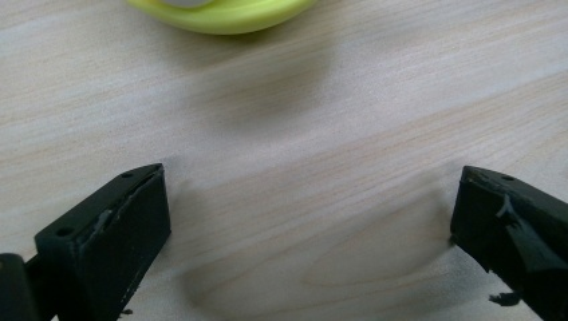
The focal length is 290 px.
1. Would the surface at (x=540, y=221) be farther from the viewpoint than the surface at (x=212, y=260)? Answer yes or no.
No.
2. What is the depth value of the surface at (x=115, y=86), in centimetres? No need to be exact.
11
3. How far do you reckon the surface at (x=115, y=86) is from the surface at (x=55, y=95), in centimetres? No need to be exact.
2
